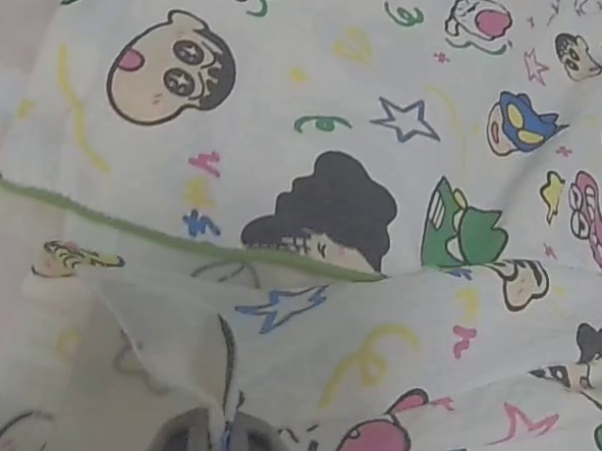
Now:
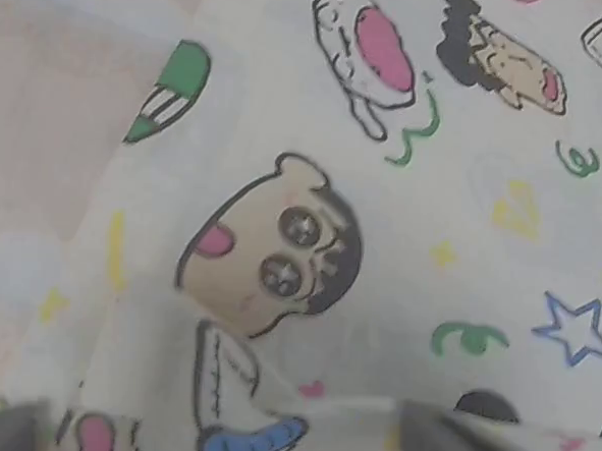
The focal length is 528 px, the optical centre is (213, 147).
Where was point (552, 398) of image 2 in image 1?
[391, 161]
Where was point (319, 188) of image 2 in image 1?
[200, 30]
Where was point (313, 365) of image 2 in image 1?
[209, 140]
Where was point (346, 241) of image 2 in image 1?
[223, 62]
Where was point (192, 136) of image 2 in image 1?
[106, 0]
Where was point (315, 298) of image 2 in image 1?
[205, 98]
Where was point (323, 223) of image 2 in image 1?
[205, 50]
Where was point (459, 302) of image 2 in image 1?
[313, 103]
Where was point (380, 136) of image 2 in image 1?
out of view
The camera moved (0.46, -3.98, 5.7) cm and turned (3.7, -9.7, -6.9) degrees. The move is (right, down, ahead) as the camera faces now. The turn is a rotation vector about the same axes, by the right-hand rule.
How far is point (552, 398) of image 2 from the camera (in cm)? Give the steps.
In image 1: (391, 161)
Lens distortion: too large to triangulate
Depth: about 11.5 cm
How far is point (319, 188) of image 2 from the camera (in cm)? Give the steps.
In image 1: (200, 30)
Lens distortion: small
With the camera's turn undone = (200, 30) rotated by (-3.7, 9.7, 6.9) degrees = (302, 69)
Disparity in y = 69 - 188 = -119 px
Pixels from centre = 69 - 147 = -78 px
Depth = (focal length * move down - pixels from centre * move ahead) / disparity = (528 * (-3.98) - (-78) * 5.7) / (-119) = (-2101.44 - (-444.6)) / (-119) = -1656.84 / (-119) = 13.9 cm
